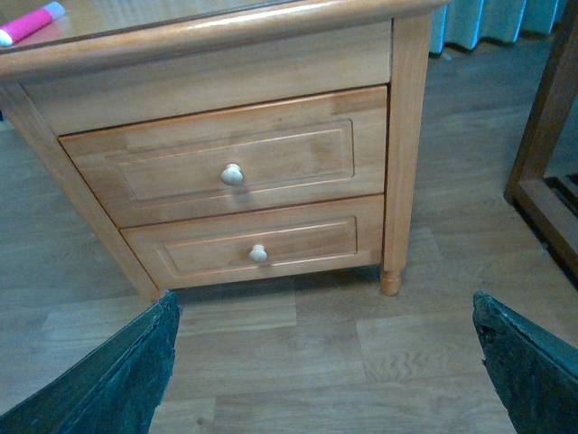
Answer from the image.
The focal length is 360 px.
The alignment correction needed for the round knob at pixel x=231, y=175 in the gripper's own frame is 78mm left and 97mm down.
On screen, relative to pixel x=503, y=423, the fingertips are higher.
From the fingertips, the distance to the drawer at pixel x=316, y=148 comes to 344mm.
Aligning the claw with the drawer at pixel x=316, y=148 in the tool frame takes 22mm right and 69mm down.
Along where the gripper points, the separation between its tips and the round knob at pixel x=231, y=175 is 321mm.
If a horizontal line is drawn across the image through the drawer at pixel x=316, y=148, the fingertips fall below it.
